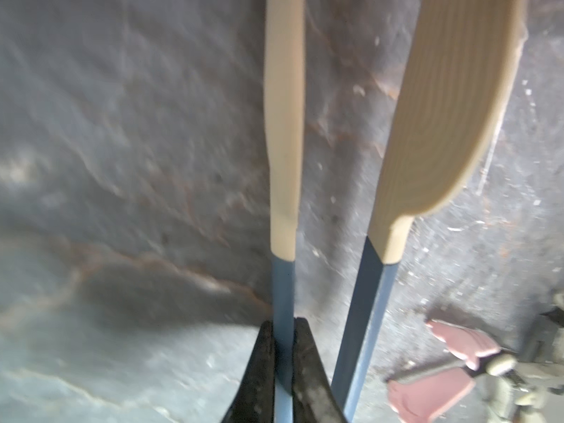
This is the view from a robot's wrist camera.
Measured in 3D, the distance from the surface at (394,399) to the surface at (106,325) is 7 in.
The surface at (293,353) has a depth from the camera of 3 in.
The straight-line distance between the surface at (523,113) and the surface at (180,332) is 7 in.
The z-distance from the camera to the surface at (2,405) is 3 in.
